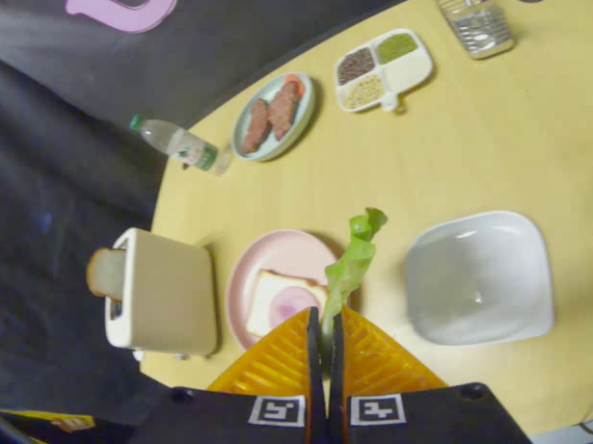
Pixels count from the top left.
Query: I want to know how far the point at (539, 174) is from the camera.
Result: 0.252 m
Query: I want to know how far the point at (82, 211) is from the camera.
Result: 0.880 m
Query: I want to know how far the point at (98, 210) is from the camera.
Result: 0.922 m
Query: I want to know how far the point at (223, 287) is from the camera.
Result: 0.529 m
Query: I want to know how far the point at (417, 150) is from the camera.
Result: 0.368 m
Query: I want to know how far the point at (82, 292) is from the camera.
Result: 0.834 m
